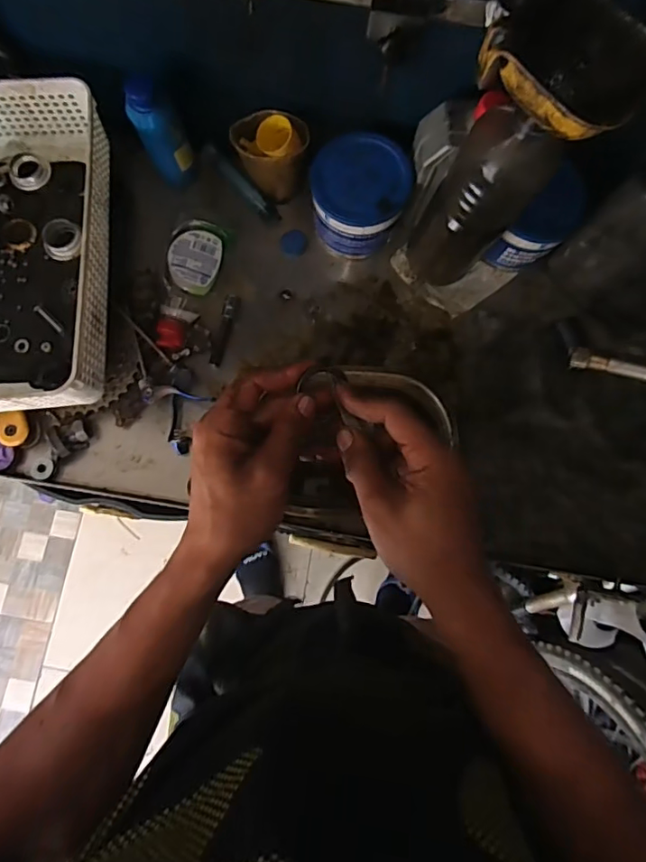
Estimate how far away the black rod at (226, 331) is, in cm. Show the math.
Endpoints: (235, 295), (212, 366)
Physical size ~ 8.5 cm
Apparent size = sqrt((235 - 212)**2 + (366 - 295)**2) = 75 px
Focal length ~ 530 px
Distance = focal length * physical size / apparent size = 530 * 8.5 / 75 = 60.1 cm
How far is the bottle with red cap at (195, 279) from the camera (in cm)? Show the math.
Endpoints: (198, 219), (176, 353)
Physical size ~ 15.1 cm
Apparent size = sqrt((198 - 176)**2 + (353 - 219)**2) = 136 px
Distance = focal length * physical size / apparent size = 530 * 15.1 / 136 = 58.8 cm
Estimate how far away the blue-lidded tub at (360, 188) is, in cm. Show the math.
Endpoints: (360, 132), (360, 258)
Physical size ~ 14.0 cm
Apparent size = 258 - 132 = 126 px
Distance = focal length * physical size / apparent size = 530 * 14.0 / 126 = 58.9 cm
